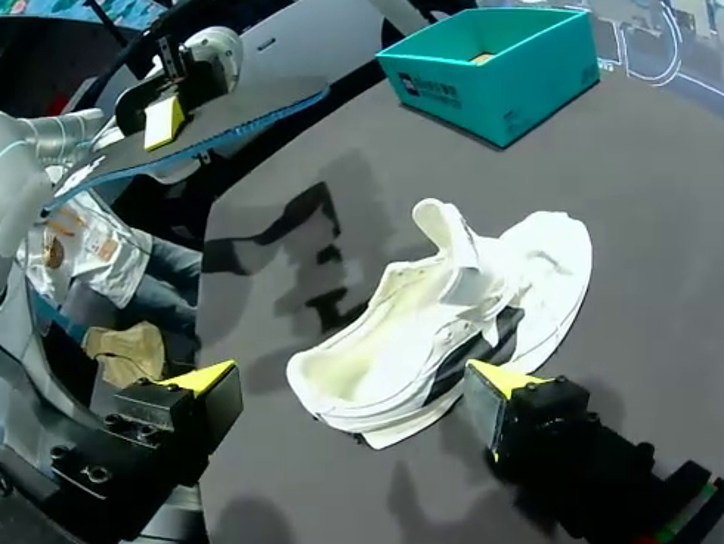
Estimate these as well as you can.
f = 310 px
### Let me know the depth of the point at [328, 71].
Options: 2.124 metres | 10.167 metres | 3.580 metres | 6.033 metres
2.124 metres

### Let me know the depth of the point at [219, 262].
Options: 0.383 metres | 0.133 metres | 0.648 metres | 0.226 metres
0.648 metres

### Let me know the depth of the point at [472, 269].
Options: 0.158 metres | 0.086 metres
0.158 metres

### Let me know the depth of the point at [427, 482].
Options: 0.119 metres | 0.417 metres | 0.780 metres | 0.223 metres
0.223 metres

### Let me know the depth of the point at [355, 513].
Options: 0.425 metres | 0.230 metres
0.230 metres

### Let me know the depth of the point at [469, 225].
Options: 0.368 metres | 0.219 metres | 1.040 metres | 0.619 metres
0.368 metres

